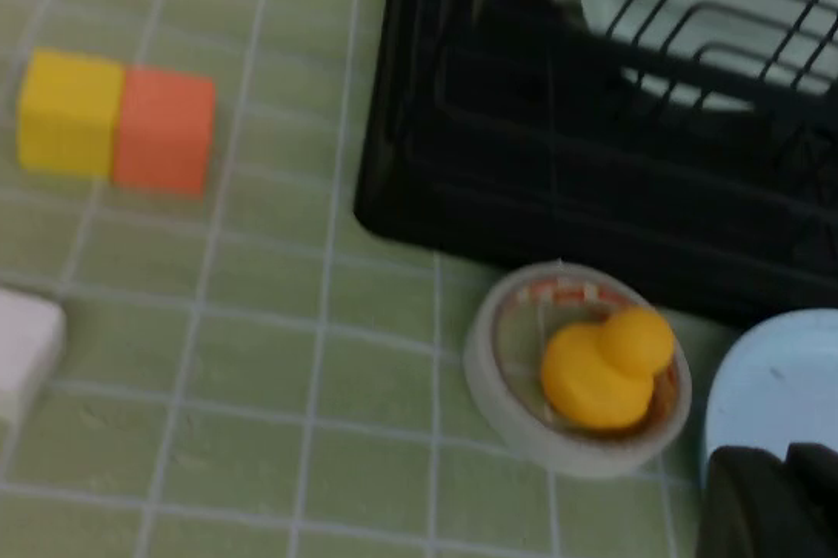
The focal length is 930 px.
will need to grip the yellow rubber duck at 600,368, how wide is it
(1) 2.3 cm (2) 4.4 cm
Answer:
2
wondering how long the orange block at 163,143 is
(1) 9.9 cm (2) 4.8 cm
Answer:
2
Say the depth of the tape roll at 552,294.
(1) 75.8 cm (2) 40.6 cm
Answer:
2
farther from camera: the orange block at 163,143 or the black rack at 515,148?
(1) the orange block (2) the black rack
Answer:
2
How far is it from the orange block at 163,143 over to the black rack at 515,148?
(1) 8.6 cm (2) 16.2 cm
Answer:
2
